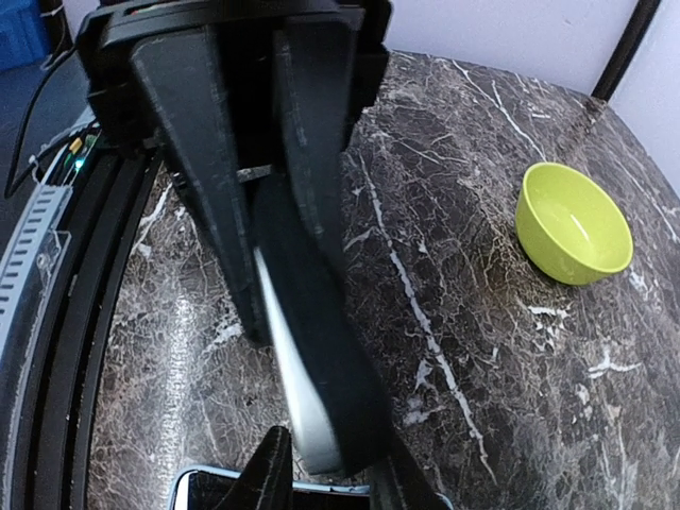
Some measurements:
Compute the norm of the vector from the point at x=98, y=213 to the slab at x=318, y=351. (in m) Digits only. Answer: 0.285
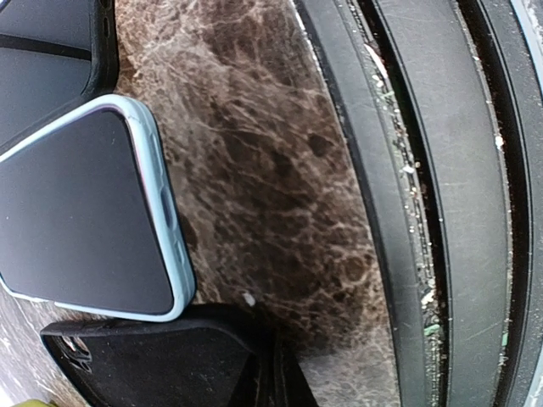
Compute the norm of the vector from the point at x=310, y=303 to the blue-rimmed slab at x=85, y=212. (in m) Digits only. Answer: 0.082
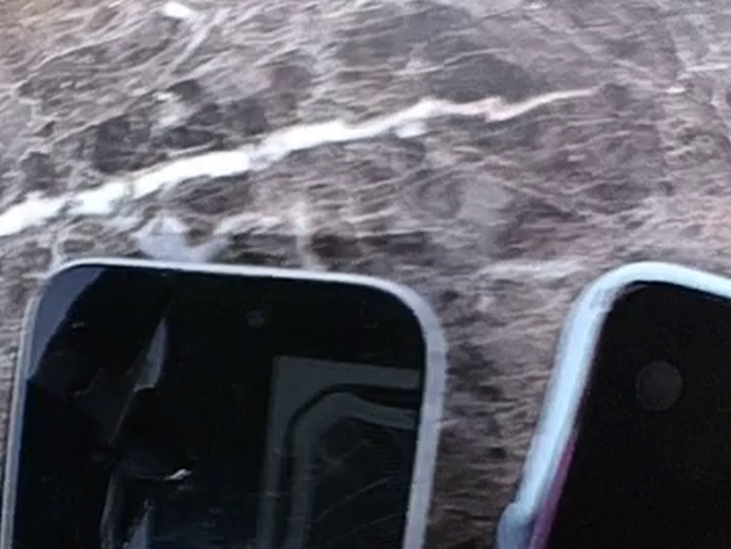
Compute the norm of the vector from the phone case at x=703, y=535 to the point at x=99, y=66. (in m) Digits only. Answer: 0.150
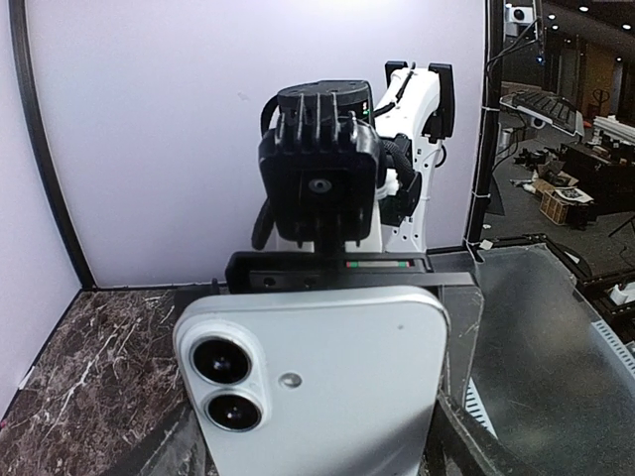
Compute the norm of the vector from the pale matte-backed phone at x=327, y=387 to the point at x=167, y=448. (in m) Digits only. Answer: 0.044
